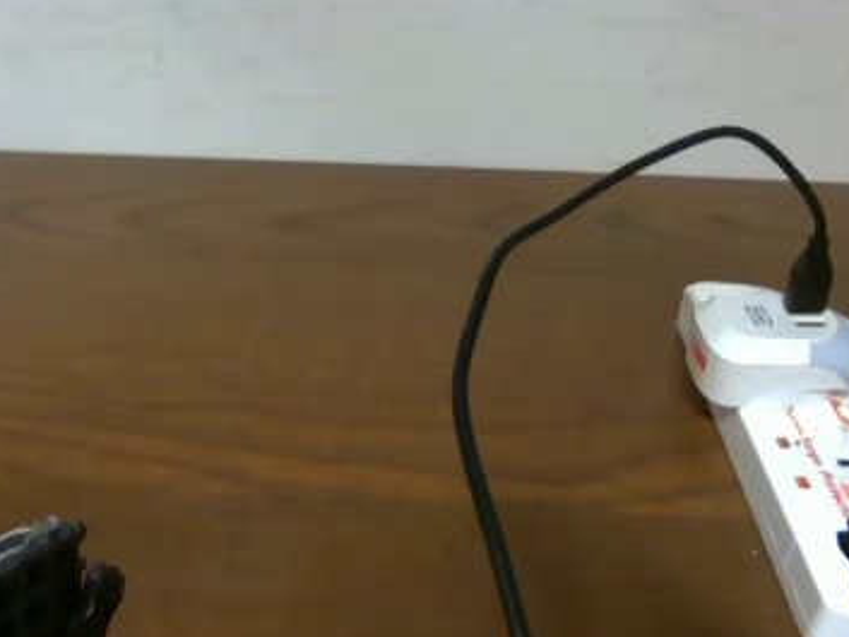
Q: How far are the tips of the gripper jaws from the white socket strip at (814, 493)? Report lengths in inches.
A: 9.7 in
Q: How far are the tips of the gripper jaws from the white adapter at (766, 330)? Report lengths in inches.
A: 12.0 in
